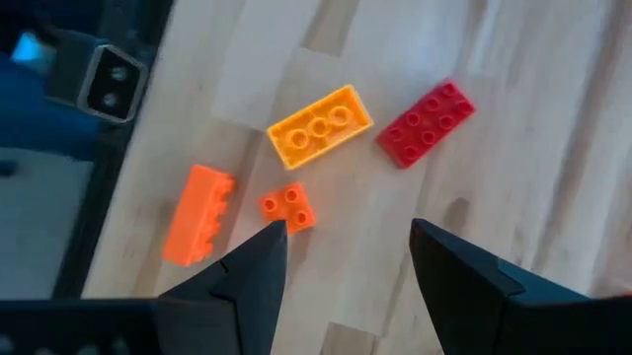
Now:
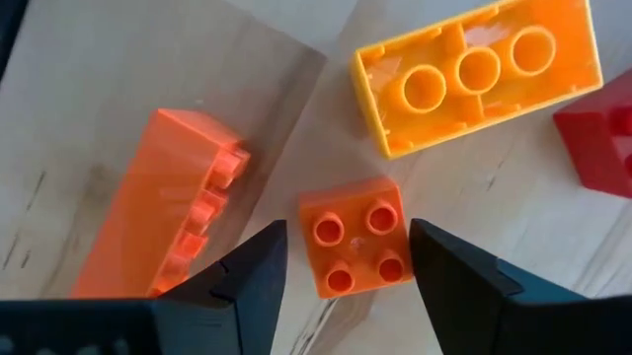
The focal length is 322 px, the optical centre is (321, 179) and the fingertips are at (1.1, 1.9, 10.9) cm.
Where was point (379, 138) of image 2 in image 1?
[282, 161]
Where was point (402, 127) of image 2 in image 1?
[295, 155]
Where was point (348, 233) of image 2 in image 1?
[278, 205]
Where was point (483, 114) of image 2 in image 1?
[327, 144]
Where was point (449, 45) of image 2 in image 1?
[306, 119]
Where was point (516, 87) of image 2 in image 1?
[341, 130]
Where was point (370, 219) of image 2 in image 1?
[286, 196]
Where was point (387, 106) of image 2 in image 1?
[285, 148]
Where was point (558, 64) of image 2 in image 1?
[353, 118]
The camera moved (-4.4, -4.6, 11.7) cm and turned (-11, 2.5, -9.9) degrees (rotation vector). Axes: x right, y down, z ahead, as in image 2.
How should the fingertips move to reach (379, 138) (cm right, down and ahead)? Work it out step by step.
Match in image 1: (282, 161)
Lens distortion: small
Corrected for the turn = (282, 161) rotated by (11, -2.5, 9.9) degrees = (276, 89)
Shift in x = 276 - 379 = -103 px
Pixels from centre = 276 - 321 = -45 px
Depth = (focal length * move right - pixels from centre * move ahead) / shift = (322 * (-4.4) - (-45) * 11.7) / (-103) = (-1416.8 - (-526.5)) / (-103) = -890.3 / (-103) = 8.6 cm
Right of the camera = (x - centre x) * depth / focal length = (379 - 321) * 8.6 / 322 = 1.5 cm
Down from the camera = (y - centre y) * depth / focal length = (138 - 179) * 8.6 / 322 = -1.1 cm
From the fingertips = (right, down, depth) - fingertips = (1.5, -1.1, 8.6) - (1.1, 1.9, 10.9) = (0.4, -3.0, -2.3) cm
Between the fingers? no
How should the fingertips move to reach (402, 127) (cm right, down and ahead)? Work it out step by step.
Match in image 1: (295, 155)
Lens distortion: small
Corrected for the turn = (295, 155) rotated by (11, -2.5, 9.9) degrees = (290, 86)
Shift in x = 290 - 402 = -112 px
Pixels from centre = 290 - 321 = -31 px
Depth = (focal length * move right - pixels from centre * move ahead) / shift = (322 * (-4.4) - (-31) * 11.7) / (-112) = (-1416.8 - (-362.7)) / (-112) = -1054.1 / (-112) = 9.4 cm
Right of the camera = (x - centre x) * depth / focal length = (402 - 321) * 9.4 / 322 = 2.4 cm
Down from the camera = (y - centre y) * depth / focal length = (127 - 179) * 9.4 / 322 = -1.5 cm
From the fingertips = (right, down, depth) - fingertips = (2.4, -1.5, 9.4) - (1.1, 1.9, 10.9) = (1.3, -3.4, -1.5) cm
Between the fingers? no
